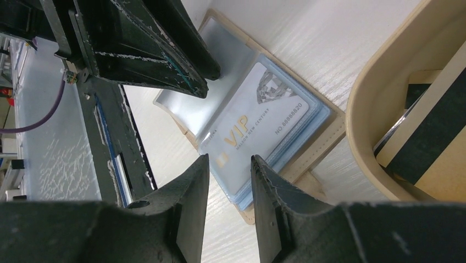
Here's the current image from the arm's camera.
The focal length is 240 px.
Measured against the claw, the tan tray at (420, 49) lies right.
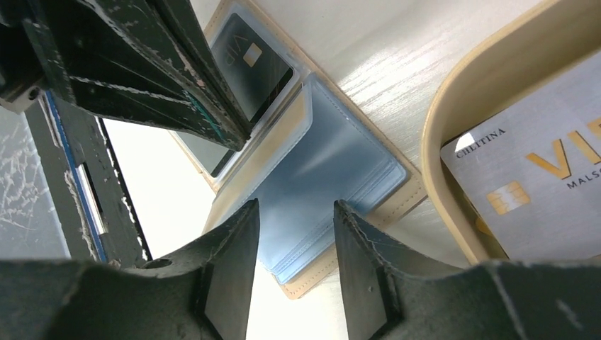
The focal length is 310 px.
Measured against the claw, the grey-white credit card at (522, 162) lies right.
